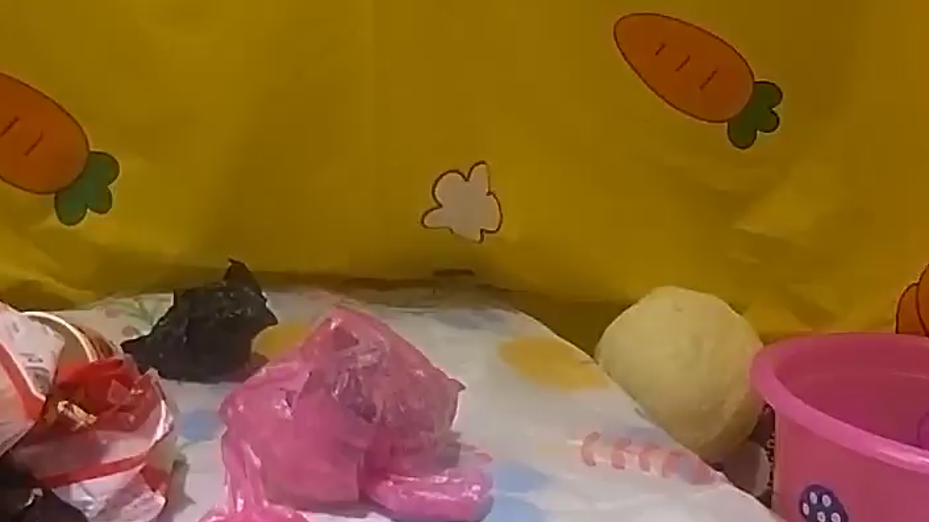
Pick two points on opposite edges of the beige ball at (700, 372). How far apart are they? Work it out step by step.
Physical size: about 13.4 cm
Opposite edges: (633, 305), (753, 425)
Size in pixels = sqrt((753 - 633)^2 + (425 - 305)^2) = 170 px
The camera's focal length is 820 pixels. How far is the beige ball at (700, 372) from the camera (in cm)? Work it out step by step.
Distance from the camera = focal length * physical size / size in pixels = 820 * 13.4 / 170 = 64.6 cm
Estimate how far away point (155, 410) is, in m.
0.378
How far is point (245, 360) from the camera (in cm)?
55.5
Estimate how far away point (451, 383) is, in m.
0.428
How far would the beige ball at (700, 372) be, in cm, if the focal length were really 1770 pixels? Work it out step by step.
Distance from the camera = focal length * physical size / size in pixels = 1770 * 13.4 / 170 = 139.5 cm
